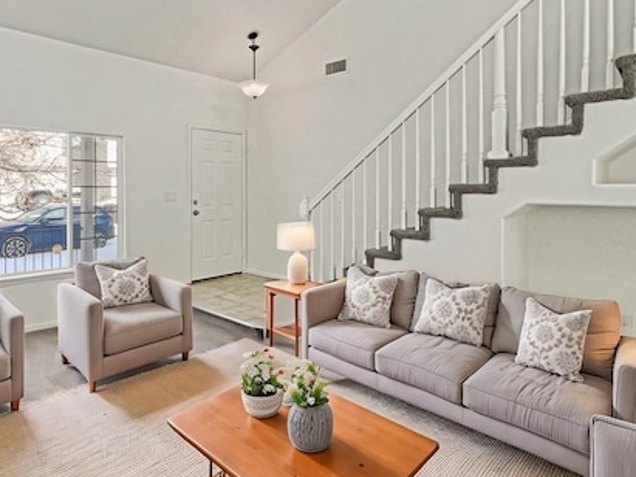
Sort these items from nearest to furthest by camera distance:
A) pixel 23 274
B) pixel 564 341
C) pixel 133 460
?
pixel 133 460 → pixel 564 341 → pixel 23 274

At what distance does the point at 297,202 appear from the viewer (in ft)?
19.3

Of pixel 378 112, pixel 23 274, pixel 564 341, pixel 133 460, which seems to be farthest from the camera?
pixel 378 112

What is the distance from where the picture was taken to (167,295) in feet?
11.5

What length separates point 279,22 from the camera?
17.0 ft

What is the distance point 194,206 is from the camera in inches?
223

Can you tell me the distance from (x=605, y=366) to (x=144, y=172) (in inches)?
182

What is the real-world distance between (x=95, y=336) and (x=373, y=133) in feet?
12.0

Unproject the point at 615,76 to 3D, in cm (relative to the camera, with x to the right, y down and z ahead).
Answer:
(218, -121, 366)

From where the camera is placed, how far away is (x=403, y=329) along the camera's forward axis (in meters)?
3.34

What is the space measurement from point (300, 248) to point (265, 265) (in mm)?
2412

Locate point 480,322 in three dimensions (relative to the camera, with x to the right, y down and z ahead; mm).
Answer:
(1012, 544, 3000)

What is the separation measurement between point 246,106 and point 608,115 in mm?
4603

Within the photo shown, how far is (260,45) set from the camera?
5.54 metres

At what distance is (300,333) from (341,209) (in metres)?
1.32

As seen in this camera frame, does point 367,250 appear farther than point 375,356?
Yes

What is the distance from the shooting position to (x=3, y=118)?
12.4ft

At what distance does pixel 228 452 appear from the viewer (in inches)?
65.0

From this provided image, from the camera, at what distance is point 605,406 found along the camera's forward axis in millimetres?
2299

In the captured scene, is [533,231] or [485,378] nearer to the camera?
[485,378]

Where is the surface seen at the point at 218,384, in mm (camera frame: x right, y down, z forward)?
(-742, 1074, 3115)

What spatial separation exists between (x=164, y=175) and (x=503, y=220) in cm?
382
